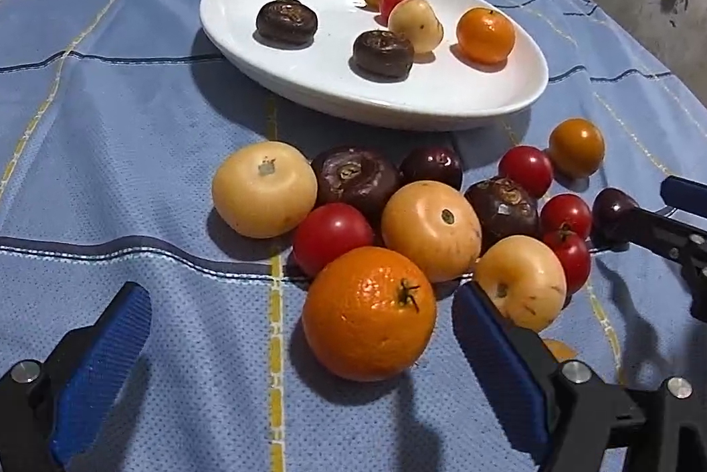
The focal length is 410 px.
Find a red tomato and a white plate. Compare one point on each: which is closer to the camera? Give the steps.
Red tomato: pixel (338, 227), depth ≈ 15.5 cm
White plate: pixel (441, 94), depth ≈ 25.5 cm
Comparison: 15.5 < 25.5
Closer: red tomato
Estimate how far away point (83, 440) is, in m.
0.064
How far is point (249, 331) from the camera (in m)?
0.147
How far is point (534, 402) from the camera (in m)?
0.063
